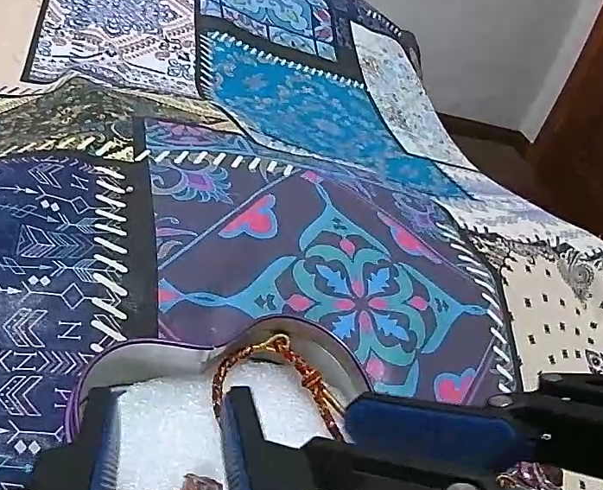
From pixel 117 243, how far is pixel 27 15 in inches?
15.27

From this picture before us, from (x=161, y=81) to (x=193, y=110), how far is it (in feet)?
0.441

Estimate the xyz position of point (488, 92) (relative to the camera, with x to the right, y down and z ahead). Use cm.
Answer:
(78.7, -61.0, 202.1)

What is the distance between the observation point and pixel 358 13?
740mm

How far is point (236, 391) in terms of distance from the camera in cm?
11.5

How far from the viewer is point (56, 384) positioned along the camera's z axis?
6.37 inches

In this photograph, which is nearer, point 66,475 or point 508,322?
point 66,475

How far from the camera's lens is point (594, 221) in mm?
1872

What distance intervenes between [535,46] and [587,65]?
0.238 meters

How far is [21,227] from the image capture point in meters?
0.193

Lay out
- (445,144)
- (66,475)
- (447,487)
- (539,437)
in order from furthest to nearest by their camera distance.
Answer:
(445,144) > (539,437) > (447,487) > (66,475)

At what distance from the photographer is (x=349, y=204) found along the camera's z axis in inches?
11.40

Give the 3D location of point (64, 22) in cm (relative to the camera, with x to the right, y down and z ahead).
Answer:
(-23.3, -23.7, 47.6)

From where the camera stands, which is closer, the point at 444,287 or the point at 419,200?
the point at 444,287

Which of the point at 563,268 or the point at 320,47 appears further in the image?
the point at 320,47

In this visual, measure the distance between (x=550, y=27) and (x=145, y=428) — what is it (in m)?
2.253

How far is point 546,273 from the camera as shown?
33.8 cm

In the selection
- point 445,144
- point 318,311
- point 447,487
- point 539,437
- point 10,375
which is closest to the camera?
point 447,487

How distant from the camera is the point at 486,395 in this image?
9.94 inches

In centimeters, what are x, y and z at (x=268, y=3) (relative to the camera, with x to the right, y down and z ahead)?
(-3.0, -31.5, 64.6)

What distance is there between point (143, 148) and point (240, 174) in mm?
54

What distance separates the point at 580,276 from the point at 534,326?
0.103 metres

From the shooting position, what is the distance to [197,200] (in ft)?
0.805
